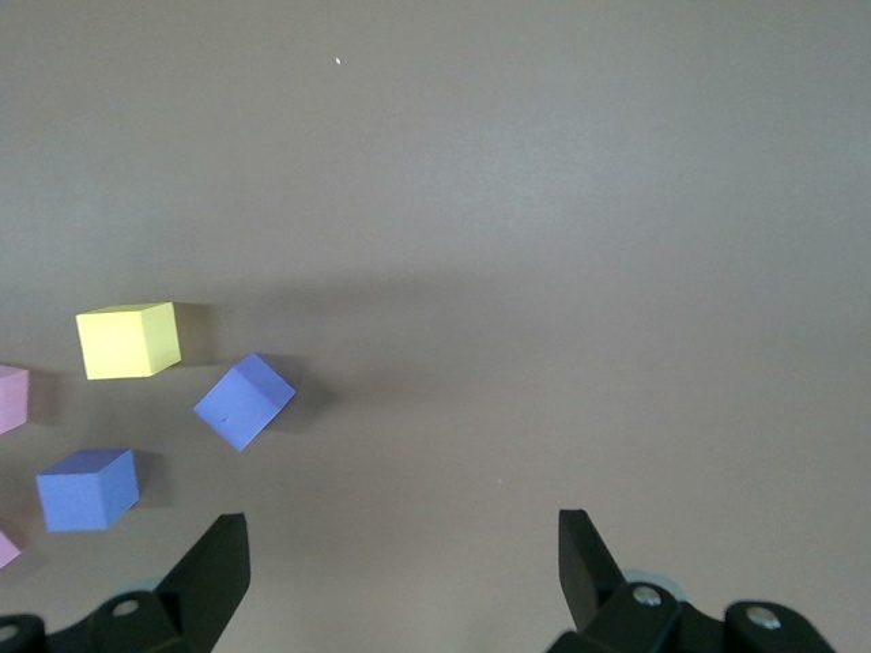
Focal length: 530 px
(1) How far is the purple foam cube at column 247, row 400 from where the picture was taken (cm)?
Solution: ~49.2 centimetres
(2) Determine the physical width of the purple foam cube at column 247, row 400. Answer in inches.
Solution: ~3.2 inches
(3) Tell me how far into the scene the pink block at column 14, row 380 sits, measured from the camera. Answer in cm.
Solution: ~53.5 centimetres
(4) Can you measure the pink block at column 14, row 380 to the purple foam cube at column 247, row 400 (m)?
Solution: ~0.260 metres
